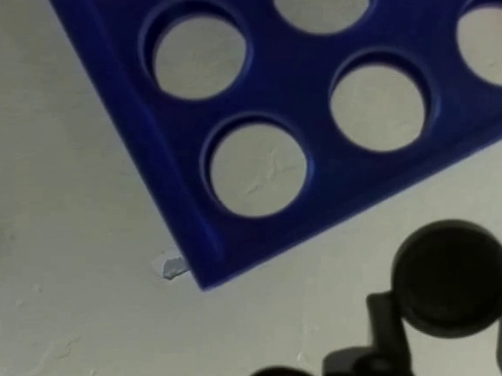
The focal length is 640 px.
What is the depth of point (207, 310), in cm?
30.6
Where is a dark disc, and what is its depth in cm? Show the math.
Position in the image: (454, 276)
Edges: (453, 219), (453, 338)
Size in pixels = 338 - 219 = 119 px
True size ≈ 3.2 cm
Depth = focal length * true size / size in pixels = 640 * 3.2 / 119 = 17.2 cm
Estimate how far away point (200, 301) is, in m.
0.306
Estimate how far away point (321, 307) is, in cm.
31.3
